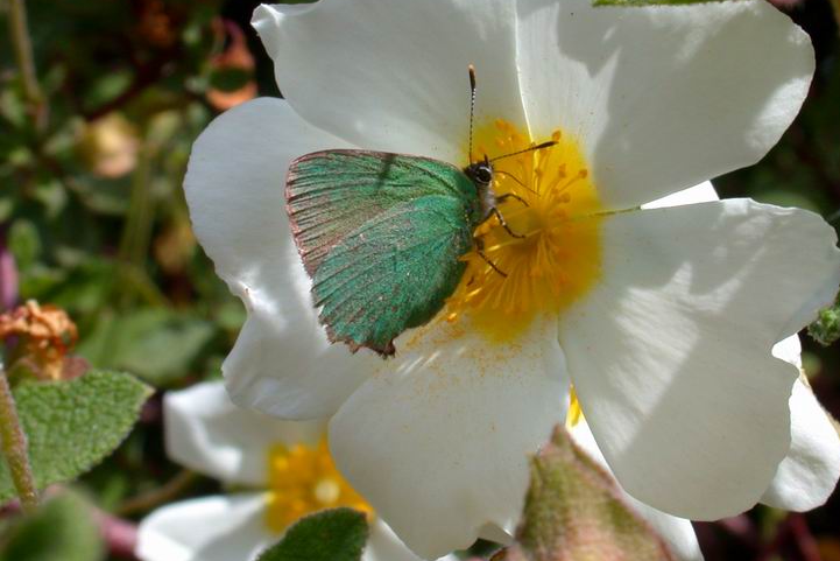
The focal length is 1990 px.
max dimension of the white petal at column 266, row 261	21 mm.
